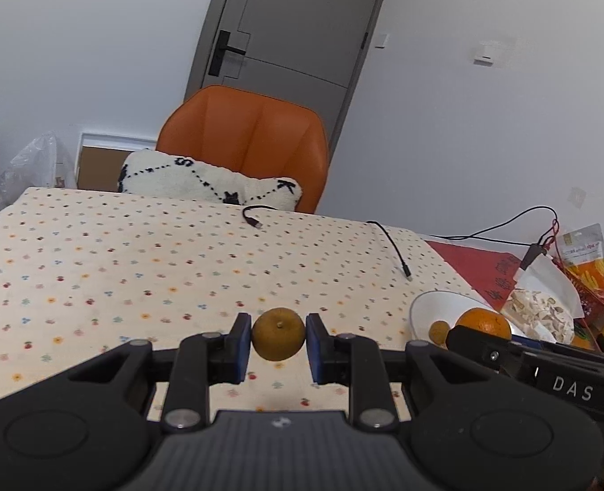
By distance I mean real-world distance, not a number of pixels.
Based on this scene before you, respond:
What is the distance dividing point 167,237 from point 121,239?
0.188 ft

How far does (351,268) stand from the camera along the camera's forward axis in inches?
17.77

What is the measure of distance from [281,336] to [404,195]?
1336mm

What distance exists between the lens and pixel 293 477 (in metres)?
0.04

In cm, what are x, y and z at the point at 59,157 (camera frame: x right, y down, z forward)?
(-109.3, -40.2, 116.6)

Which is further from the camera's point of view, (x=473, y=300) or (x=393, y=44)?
(x=393, y=44)

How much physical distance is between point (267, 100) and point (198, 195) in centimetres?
37.4

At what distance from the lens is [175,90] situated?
1.40 m

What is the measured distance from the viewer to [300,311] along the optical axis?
334 mm

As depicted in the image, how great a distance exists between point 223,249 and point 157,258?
0.08 metres

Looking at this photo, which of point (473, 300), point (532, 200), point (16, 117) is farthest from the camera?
point (16, 117)

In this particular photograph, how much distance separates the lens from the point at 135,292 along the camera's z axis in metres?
0.28

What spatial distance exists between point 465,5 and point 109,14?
158.1 centimetres

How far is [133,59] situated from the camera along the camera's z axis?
1234mm

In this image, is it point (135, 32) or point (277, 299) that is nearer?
point (277, 299)

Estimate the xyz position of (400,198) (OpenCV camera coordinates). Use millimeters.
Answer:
(427, -201, 1389)

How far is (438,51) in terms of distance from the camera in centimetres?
116.3

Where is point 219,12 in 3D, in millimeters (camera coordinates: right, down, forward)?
(-375, -1110, 1254)

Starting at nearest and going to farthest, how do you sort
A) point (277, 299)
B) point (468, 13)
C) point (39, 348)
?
point (39, 348) → point (277, 299) → point (468, 13)

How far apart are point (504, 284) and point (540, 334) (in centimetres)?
23.8

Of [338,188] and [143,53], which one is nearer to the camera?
[143,53]

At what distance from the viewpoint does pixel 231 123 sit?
0.88 meters

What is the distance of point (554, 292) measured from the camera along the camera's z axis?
0.42 metres
